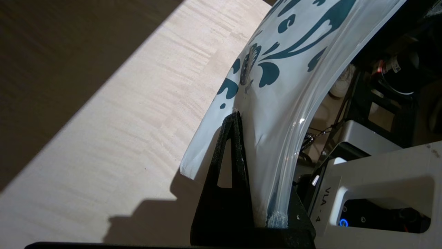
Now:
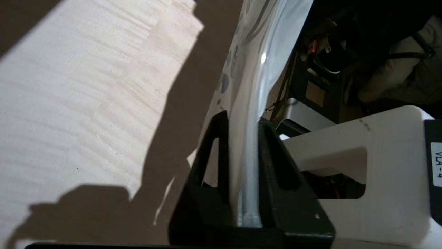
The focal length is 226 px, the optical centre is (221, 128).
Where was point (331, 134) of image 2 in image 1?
[391, 159]
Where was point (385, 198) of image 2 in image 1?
out of view
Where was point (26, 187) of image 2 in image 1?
[109, 179]
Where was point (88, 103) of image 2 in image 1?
[157, 117]
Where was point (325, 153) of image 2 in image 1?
[384, 179]
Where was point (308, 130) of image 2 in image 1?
[368, 154]
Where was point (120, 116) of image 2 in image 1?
[180, 129]
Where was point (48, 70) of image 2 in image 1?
[132, 91]
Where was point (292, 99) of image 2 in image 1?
[351, 122]
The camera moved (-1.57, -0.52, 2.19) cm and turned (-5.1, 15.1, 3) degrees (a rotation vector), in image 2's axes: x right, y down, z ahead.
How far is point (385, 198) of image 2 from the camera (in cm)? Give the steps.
Match in image 1: out of view, so can't triangulate
Estimated depth ≈ 20.4 cm
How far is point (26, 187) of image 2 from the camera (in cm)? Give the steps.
Match in image 1: (109, 179)
Lens distortion: small
Without the rotation = (109, 179) rotated by (5.1, -15.1, -3) degrees = (28, 174)
Shift in y = 174 − 187 = -13 px
Pixels from centre = 174 − 128 = 46 px
Depth = (focal length × move down − pixels from centre × move ahead) / shift = (226 × (-0.52) − 46 × 2.19) / (-13) = (-117.52 − 100.74) / (-13) = -218.26 / (-13) = 16.8 cm
